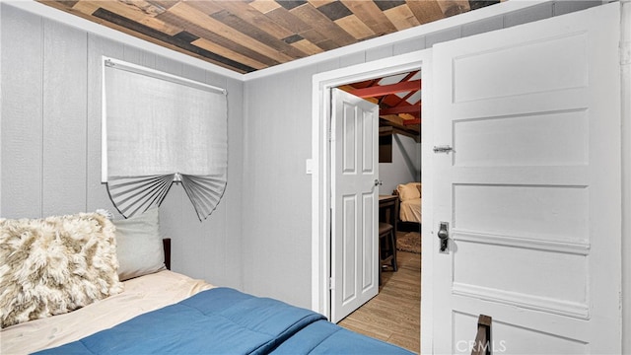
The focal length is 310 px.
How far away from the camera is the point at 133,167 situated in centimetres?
214

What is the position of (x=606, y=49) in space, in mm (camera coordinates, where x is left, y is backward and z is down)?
(-1287, -1361, -564)

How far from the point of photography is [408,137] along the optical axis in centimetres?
789

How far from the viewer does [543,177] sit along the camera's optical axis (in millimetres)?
1503

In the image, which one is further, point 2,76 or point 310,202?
point 310,202

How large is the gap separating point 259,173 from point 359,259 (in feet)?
4.06

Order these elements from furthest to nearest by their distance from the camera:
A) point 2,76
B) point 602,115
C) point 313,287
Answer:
point 313,287, point 2,76, point 602,115

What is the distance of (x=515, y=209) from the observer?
1576 millimetres

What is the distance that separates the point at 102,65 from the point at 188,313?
67.0 inches

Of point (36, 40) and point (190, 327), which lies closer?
point (190, 327)

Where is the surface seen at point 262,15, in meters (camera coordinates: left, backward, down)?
(0.31, -1.83, -0.96)

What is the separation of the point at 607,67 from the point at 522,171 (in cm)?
55

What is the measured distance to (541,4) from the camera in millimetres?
1627

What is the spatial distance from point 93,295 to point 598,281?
7.84 feet

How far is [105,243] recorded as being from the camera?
1687 mm

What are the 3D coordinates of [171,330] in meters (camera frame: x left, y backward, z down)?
(0.55, -1.17, 0.58)

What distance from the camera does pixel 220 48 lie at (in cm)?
233

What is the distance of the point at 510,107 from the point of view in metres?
1.58

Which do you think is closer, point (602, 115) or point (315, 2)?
point (602, 115)

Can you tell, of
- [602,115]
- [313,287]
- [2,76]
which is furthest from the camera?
[313,287]

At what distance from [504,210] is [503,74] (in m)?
0.71

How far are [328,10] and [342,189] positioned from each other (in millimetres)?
1394

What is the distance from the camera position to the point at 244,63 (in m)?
2.65
